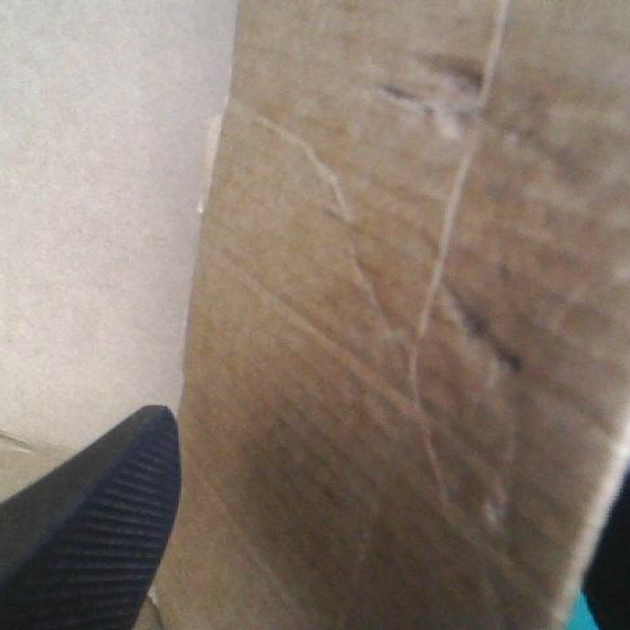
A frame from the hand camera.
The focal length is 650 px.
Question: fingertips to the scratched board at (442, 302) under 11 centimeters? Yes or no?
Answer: yes

